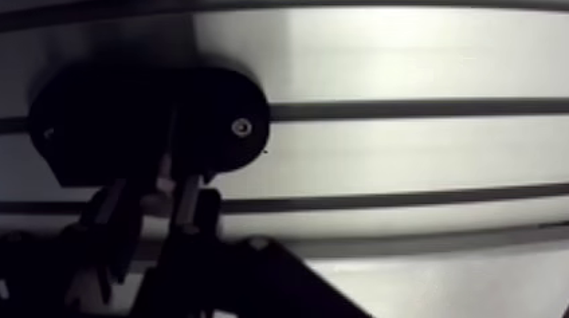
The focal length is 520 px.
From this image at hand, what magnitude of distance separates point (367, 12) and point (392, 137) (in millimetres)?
58

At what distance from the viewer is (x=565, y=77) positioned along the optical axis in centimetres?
20.3

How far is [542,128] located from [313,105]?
0.109 metres

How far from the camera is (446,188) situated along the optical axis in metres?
0.237

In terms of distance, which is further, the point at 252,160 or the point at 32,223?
the point at 32,223

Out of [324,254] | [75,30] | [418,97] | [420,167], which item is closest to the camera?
[75,30]

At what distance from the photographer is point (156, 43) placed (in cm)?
19.2

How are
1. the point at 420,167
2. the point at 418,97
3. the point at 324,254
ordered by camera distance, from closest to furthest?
1. the point at 418,97
2. the point at 420,167
3. the point at 324,254

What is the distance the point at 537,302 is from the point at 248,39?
226mm

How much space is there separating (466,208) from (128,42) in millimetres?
176

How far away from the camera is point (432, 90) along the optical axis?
0.206 meters

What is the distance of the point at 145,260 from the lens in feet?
0.822

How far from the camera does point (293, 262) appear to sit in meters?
0.125

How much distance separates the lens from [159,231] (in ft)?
0.823

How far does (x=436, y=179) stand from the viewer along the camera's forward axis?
233 millimetres

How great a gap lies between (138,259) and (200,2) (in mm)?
135

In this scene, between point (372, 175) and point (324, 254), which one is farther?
point (324, 254)

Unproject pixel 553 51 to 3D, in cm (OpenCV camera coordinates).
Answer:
(11.6, -4.5, 19.6)

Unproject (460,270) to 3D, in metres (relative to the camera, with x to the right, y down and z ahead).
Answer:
(0.093, 0.058, 0.254)

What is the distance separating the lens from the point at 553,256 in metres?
0.251

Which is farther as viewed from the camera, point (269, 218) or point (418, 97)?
point (269, 218)

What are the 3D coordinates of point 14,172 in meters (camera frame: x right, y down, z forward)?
(-0.131, 0.007, 0.226)

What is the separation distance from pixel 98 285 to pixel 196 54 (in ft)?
0.331
